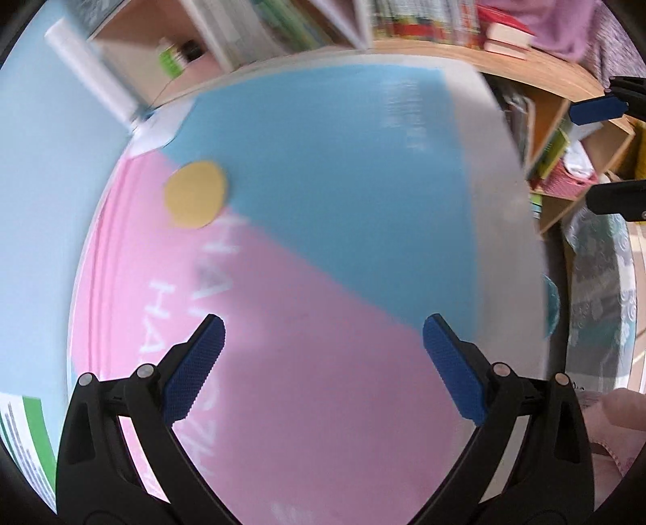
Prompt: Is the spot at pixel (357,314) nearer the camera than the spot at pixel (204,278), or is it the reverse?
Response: The spot at pixel (357,314).

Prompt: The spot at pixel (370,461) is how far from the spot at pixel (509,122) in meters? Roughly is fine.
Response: About 0.63 metres.

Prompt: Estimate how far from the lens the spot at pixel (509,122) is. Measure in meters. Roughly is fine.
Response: About 0.38 metres.

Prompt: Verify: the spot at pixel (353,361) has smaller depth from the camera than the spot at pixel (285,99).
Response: Yes.

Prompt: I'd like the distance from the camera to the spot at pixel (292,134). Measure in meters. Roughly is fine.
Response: About 0.26 metres.

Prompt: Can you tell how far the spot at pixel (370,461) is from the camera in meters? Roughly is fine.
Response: About 0.14 metres.

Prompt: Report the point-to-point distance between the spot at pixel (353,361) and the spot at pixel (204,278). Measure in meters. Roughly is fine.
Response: About 0.16 metres.

